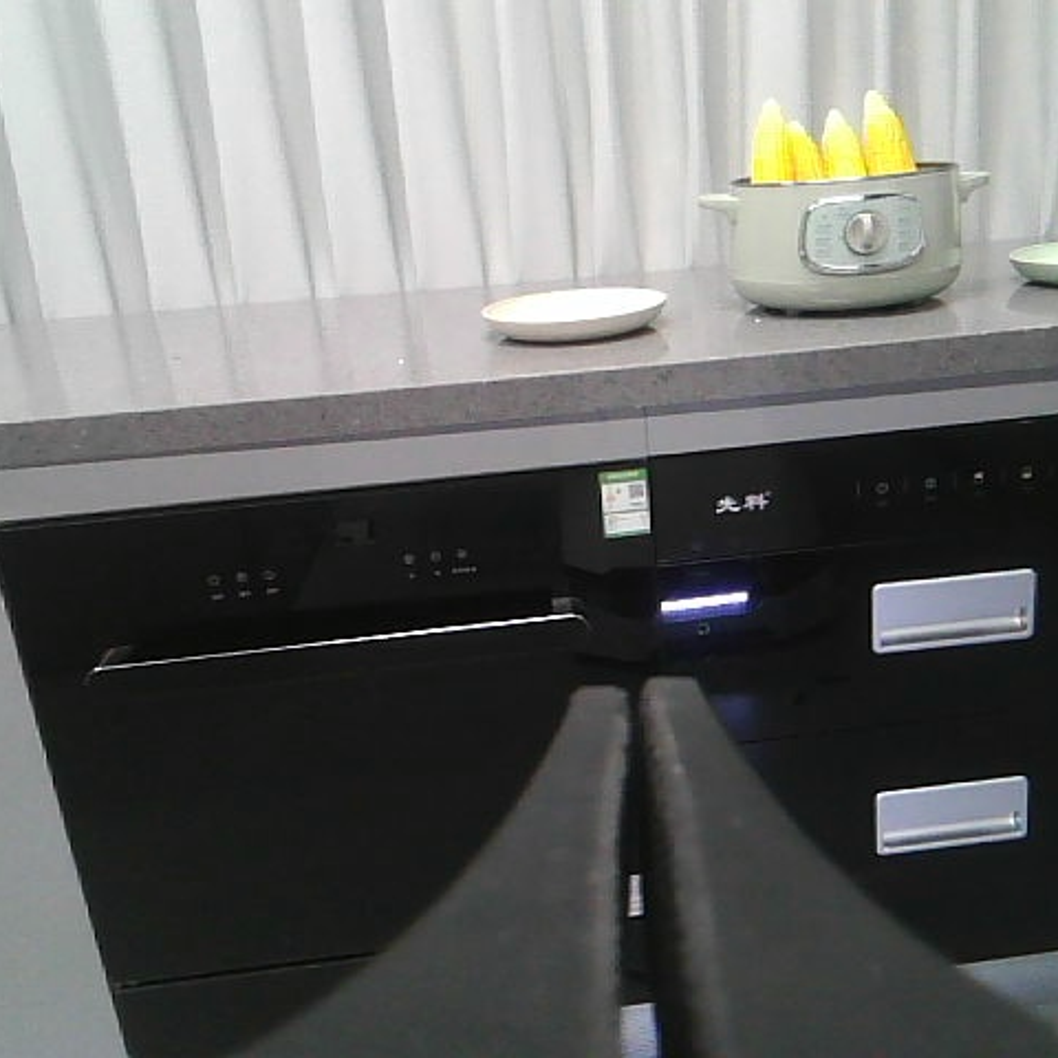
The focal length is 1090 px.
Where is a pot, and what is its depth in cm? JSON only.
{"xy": [869, 241], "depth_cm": 104.1}
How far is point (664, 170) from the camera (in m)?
1.537
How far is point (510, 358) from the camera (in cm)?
103.5
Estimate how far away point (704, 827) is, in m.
0.086
